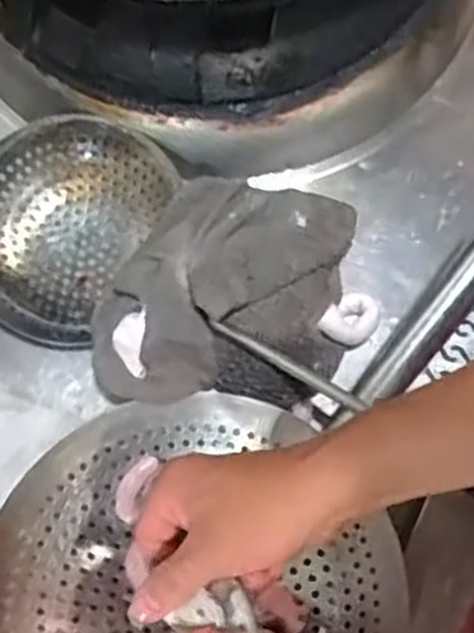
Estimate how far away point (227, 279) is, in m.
0.612
